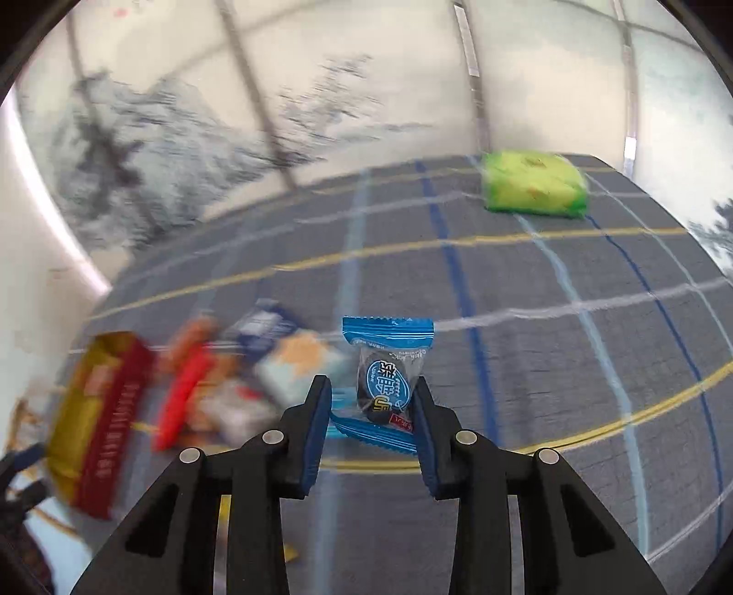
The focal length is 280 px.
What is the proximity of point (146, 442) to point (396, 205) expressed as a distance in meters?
0.422

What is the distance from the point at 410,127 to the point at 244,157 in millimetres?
418

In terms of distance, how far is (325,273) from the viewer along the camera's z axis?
300 mm

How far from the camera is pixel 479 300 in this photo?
223mm

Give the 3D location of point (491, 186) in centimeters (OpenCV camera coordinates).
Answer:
(14.6, -14.6, 28.8)

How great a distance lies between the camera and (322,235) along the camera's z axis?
0.361 metres

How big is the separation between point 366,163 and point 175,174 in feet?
1.788

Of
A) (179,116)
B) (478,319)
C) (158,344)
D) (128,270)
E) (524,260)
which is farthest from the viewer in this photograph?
(128,270)

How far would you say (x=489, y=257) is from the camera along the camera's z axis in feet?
0.839

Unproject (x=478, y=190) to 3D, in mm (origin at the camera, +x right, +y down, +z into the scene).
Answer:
(159, -173, 358)

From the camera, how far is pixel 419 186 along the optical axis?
1.324ft

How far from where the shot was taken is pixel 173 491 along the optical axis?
0.161 feet

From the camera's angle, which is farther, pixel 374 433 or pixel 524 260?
pixel 524 260

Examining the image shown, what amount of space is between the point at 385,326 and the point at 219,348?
0.212 metres

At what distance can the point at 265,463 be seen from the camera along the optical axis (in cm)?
6.4

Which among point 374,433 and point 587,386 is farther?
point 587,386

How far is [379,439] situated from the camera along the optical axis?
112 millimetres

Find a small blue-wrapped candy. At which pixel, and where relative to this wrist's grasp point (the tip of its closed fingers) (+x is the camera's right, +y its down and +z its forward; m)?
(387,362), offset (0.007, -0.015, -0.013)
